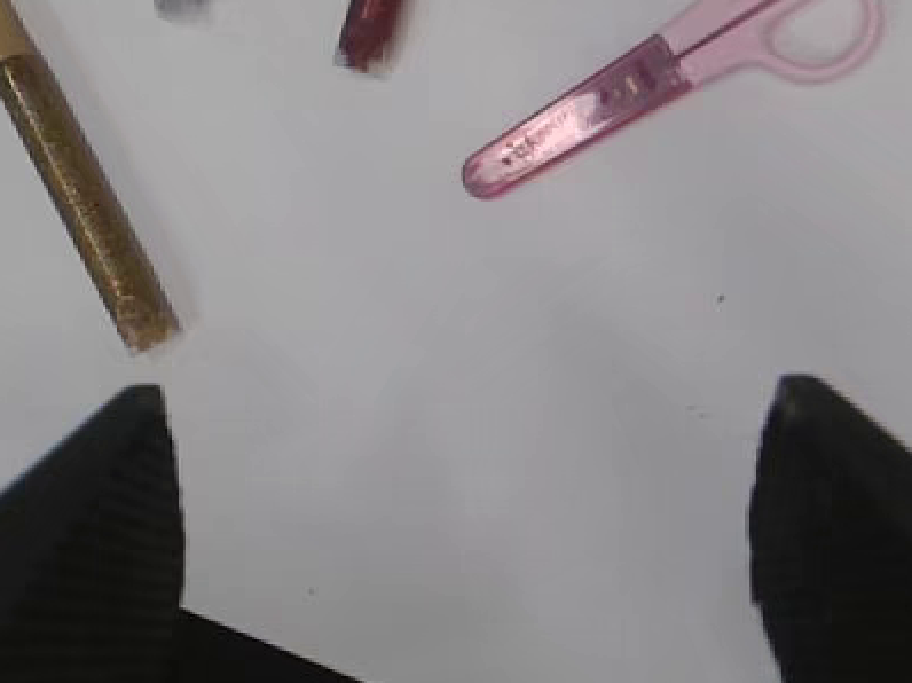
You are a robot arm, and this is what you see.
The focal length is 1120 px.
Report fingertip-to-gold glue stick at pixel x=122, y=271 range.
24 cm
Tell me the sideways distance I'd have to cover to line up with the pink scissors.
Right by 8 cm
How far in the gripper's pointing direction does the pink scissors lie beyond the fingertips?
20 cm
